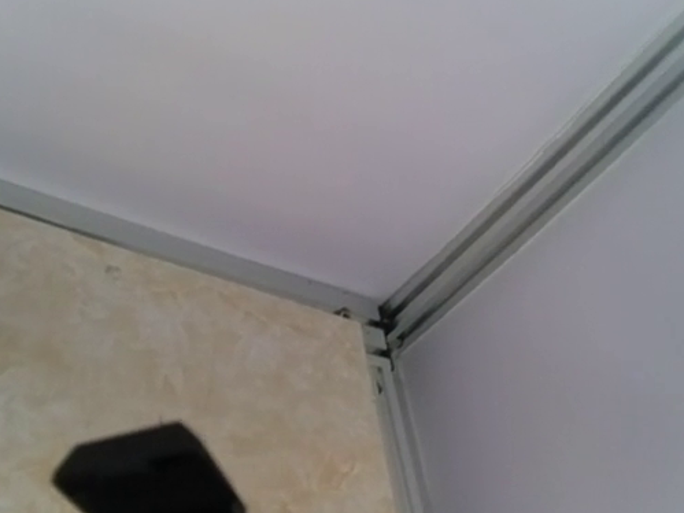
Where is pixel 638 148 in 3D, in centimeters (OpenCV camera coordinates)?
(20.7, -7.6, 46.7)

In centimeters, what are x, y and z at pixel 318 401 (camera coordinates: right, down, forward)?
(-1.6, 9.7, 46.3)

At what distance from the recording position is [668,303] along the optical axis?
16.18 inches

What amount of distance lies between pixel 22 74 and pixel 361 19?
0.202m

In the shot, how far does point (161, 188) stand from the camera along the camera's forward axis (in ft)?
1.531

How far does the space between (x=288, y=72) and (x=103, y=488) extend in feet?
1.149

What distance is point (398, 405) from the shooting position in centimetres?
53.5

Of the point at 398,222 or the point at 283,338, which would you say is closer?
the point at 283,338

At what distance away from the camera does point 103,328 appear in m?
0.397

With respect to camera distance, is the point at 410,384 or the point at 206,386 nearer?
the point at 206,386

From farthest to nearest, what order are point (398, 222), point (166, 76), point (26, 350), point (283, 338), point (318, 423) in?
point (398, 222) → point (283, 338) → point (318, 423) → point (166, 76) → point (26, 350)

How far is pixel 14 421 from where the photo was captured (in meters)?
0.326

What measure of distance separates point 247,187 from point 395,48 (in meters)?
0.140

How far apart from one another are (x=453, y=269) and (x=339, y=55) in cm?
21.3

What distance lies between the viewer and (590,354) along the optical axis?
17.66 inches

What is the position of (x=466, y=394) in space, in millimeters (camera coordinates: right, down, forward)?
(97, 106, 532)

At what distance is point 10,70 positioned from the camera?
0.381 metres

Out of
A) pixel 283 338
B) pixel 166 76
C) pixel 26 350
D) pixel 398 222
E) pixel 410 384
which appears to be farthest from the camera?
pixel 410 384

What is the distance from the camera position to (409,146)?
0.477 metres

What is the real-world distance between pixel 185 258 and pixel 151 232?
0.031m

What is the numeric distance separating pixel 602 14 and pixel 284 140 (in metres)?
0.221

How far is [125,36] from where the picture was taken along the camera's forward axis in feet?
1.253

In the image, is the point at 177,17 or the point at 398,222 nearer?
the point at 177,17
